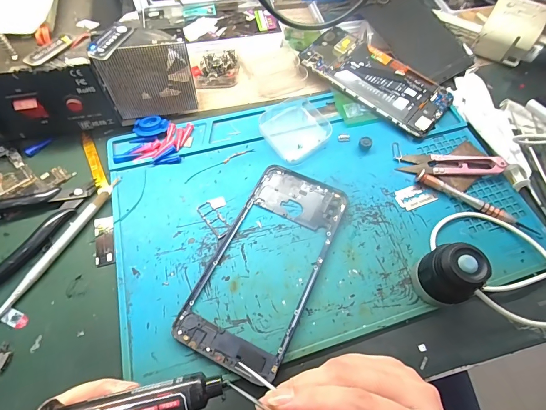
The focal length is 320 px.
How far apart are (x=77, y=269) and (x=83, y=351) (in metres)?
0.065

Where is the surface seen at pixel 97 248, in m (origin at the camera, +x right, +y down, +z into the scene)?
(-0.152, 0.038, 0.278)

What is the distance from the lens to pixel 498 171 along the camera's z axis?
12.11 inches

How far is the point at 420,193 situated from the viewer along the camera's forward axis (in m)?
0.307

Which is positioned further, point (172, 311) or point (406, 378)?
point (172, 311)

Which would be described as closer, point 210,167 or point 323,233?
point 323,233

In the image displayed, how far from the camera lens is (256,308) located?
0.256 meters

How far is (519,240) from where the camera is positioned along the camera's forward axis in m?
0.282

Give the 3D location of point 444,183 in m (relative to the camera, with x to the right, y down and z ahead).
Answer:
(0.164, -0.020, 0.300)

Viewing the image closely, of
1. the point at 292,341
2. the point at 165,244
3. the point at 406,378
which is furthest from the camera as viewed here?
the point at 165,244

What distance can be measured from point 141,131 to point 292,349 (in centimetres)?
25.3

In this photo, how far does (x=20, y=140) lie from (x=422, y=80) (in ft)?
1.408

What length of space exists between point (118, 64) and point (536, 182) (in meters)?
0.417

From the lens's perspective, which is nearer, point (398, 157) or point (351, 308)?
point (351, 308)

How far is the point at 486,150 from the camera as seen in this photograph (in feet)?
1.068

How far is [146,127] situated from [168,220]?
0.107 m

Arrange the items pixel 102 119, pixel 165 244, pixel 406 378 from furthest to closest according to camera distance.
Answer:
pixel 102 119
pixel 165 244
pixel 406 378

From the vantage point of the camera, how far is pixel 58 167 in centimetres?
31.3

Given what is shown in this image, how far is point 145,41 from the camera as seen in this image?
273 mm

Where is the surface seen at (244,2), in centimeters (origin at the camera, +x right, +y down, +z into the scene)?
(-4.0, -28.7, 44.1)

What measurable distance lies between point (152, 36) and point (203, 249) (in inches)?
7.64

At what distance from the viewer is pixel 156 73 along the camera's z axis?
295 mm

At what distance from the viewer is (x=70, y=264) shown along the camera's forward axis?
0.272m
